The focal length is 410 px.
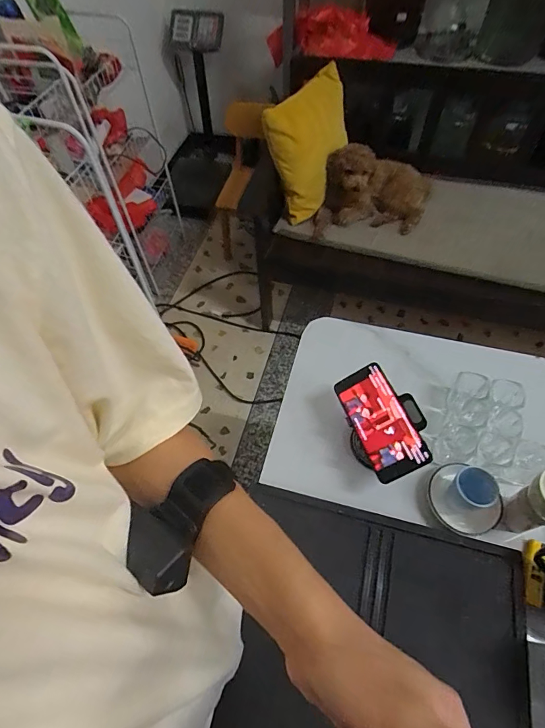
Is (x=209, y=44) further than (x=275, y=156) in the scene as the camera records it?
Yes

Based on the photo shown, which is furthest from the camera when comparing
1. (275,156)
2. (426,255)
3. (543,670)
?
(426,255)

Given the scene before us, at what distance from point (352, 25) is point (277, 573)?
1.504m

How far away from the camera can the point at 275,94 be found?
4.701 feet

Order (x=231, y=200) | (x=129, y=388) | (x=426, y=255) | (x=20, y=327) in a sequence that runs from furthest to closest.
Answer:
(x=231, y=200)
(x=426, y=255)
(x=129, y=388)
(x=20, y=327)

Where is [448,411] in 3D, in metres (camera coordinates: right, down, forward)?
(0.290, 0.079, 0.668)

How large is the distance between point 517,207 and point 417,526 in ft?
3.829

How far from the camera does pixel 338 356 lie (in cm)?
74.9

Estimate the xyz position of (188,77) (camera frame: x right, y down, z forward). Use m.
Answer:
(-0.356, -1.211, 1.722)

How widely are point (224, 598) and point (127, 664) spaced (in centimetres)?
13.3

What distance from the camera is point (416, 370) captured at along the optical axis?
2.365 feet

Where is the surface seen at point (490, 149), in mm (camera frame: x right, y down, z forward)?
(967, -950, 1804)

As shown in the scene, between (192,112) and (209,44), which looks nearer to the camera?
(209,44)

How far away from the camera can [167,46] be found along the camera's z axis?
5.494 ft

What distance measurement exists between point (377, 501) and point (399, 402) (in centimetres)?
14.7

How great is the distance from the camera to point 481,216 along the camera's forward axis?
1.278 m

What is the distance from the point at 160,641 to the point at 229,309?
1.492 meters

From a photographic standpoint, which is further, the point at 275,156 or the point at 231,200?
the point at 231,200

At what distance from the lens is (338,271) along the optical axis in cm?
139.4

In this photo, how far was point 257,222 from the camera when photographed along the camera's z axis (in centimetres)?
141.3

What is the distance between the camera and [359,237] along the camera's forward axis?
4.313ft

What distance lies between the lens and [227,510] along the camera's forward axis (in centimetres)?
28.6

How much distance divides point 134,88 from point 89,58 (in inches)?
6.52
